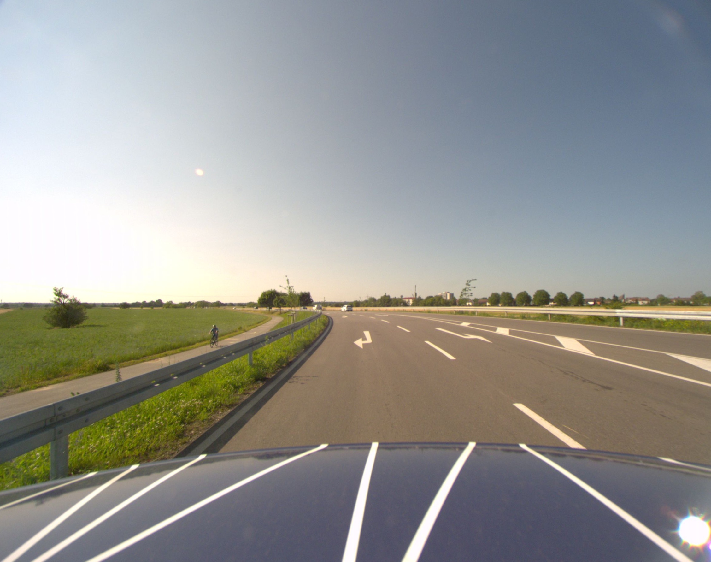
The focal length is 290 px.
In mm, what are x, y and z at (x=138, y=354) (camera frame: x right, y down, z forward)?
(-13009, 4458, 18147)

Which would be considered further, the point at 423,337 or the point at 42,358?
the point at 42,358

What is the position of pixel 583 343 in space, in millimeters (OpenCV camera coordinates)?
(7376, 2012, 8622)

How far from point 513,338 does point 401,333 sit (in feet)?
16.1

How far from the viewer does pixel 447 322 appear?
18409 mm

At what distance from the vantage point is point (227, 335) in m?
32.8

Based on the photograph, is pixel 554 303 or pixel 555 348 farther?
pixel 554 303

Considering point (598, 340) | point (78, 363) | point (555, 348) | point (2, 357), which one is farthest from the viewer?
point (2, 357)

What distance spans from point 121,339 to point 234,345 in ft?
31.3

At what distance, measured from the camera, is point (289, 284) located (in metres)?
33.6

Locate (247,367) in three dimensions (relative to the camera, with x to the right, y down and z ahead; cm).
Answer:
(-236, 192, 648)

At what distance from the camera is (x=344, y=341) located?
11372mm

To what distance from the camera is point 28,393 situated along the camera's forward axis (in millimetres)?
10840

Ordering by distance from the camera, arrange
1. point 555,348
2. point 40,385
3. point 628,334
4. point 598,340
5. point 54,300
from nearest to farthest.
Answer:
point 555,348 → point 598,340 → point 628,334 → point 40,385 → point 54,300

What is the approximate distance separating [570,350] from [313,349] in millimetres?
7935

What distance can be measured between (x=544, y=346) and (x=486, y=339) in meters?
2.09

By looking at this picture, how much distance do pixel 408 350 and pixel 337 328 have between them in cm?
893

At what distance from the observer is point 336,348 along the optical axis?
9.79 metres

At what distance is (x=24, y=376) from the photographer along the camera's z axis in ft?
41.2

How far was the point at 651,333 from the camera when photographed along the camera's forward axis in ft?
33.5

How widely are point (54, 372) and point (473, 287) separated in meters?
35.1

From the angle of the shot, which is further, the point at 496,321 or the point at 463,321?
the point at 463,321

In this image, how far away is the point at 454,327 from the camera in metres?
14.9
